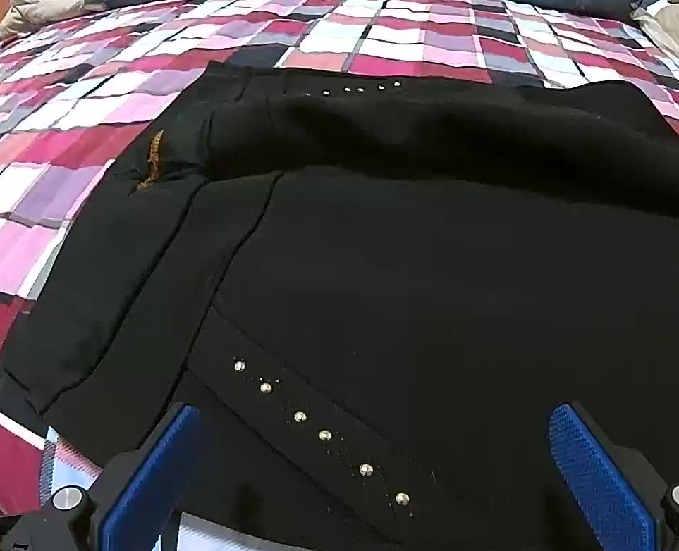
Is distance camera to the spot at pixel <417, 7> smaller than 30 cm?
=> no
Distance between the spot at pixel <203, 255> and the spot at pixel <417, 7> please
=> 59.4 cm
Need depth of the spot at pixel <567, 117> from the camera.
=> 21.6 cm
